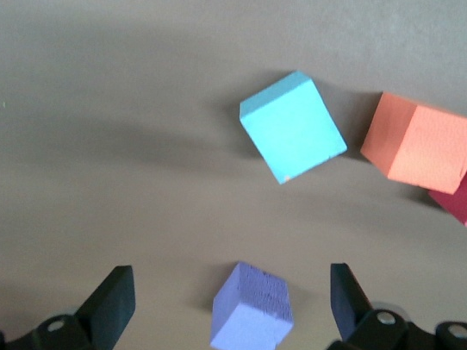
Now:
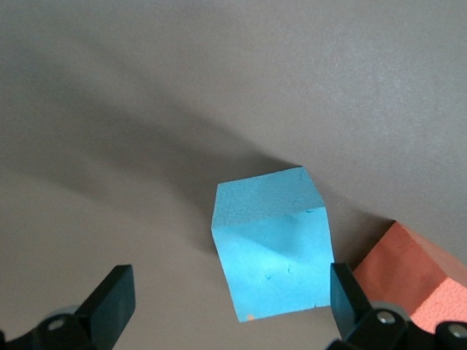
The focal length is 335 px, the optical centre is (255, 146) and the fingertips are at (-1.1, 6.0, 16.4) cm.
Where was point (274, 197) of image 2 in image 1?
[279, 89]
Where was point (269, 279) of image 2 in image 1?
[291, 144]
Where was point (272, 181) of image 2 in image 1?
[276, 84]
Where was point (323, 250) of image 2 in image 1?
[321, 111]
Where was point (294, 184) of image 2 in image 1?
[291, 80]
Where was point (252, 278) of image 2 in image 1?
[278, 147]
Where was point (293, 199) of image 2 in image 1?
[291, 84]
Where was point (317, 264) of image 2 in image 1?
[320, 123]
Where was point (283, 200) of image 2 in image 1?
[285, 88]
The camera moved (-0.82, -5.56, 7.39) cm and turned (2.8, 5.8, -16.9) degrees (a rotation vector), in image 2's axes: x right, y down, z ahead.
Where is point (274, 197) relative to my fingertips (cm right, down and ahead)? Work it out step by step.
Same point in image 1: (279, 89)
Lens distortion: small
Without the rotation = (279, 89) rotated by (-2.8, -5.8, 16.9) degrees = (258, 110)
Shift in y = 110 - 197 = -87 px
Pixels from centre = 110 - 146 = -36 px
Depth = (focal length * move down - pixels from centre * move ahead) / shift = (335 * (-5.56) - (-36) * 7.39) / (-87) = (-1862.6 - (-266.04)) / (-87) = -1596.56 / (-87) = 18.4 cm
Right of the camera = (x - centre x) * depth / focal length = (274 - 255) * 18.4 / 335 = 1.0 cm
Down from the camera = (y - centre y) * depth / focal length = (197 - 146) * 18.4 / 335 = 2.8 cm
From the fingertips = (right, down, depth) - fingertips = (1.0, 2.8, 18.4) - (-1.1, 6.0, 16.4) = (2.1, -3.2, 2.0) cm
Between the fingers? no
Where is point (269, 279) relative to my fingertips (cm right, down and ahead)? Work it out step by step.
Same point in image 1: (291, 144)
Lens distortion: small
Without the rotation = (291, 144) rotated by (-2.8, -5.8, 16.9) degrees = (254, 166)
Shift in y = 166 - 279 = -113 px
Pixels from centre = 166 - 146 = 20 px
Depth = (focal length * move down - pixels from centre * move ahead) / shift = (335 * (-5.56) - 20 * 7.39) / (-113) = (-1862.6 - 147.8) / (-113) = -2010.4 / (-113) = 17.8 cm
Right of the camera = (x - centre x) * depth / focal length = (269 - 255) * 17.8 / 335 = 0.7 cm
Down from the camera = (y - centre y) * depth / focal length = (279 - 146) * 17.8 / 335 = 7.1 cm
From the fingertips = (right, down, depth) - fingertips = (0.7, 7.1, 17.8) - (-1.1, 6.0, 16.4) = (1.8, 1.1, 1.4) cm
Between the fingers? maybe
